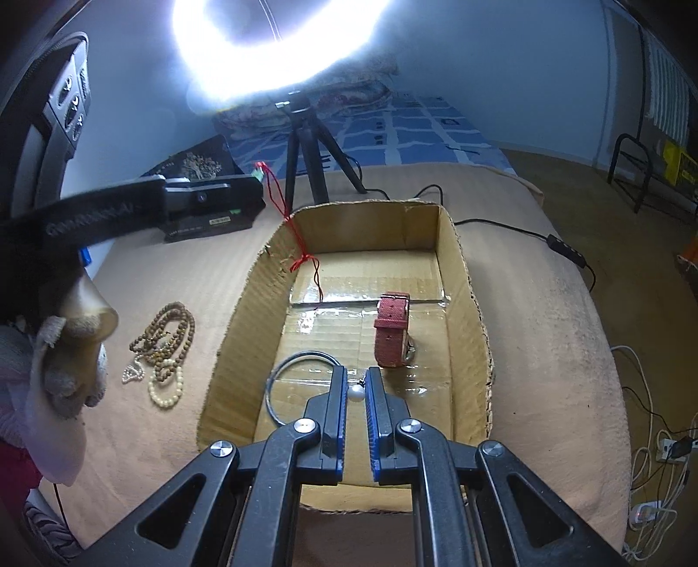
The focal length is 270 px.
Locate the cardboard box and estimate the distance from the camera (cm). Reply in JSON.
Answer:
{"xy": [473, 314], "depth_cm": 17.0}

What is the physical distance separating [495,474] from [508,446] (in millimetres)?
145

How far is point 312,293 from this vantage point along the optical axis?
10.83 inches

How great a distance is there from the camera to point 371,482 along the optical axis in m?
0.16

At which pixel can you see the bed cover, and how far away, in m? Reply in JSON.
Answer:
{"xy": [545, 314], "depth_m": 0.217}

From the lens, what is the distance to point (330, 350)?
232 millimetres

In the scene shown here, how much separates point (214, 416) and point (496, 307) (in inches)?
10.17

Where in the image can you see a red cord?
(279,203)

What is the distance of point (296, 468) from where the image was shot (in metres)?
0.06

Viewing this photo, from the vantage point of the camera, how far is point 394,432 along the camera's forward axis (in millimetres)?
79

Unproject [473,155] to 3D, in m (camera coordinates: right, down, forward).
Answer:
(0.268, -0.323, 0.480)

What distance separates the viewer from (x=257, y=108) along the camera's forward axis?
824 millimetres

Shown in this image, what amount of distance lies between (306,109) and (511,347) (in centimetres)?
33.7

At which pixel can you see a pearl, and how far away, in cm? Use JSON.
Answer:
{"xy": [357, 394], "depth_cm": 20.0}

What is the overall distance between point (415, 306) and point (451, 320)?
41 mm

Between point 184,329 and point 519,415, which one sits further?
point 184,329

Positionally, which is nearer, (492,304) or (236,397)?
(236,397)

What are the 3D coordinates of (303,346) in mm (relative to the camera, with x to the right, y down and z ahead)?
(-43, 40, 239)

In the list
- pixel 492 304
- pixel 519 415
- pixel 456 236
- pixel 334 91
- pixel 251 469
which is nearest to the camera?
pixel 251 469

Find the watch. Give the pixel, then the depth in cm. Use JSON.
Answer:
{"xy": [391, 329], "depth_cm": 17.5}

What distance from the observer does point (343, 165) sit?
359mm

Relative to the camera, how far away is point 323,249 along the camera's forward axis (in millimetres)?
311
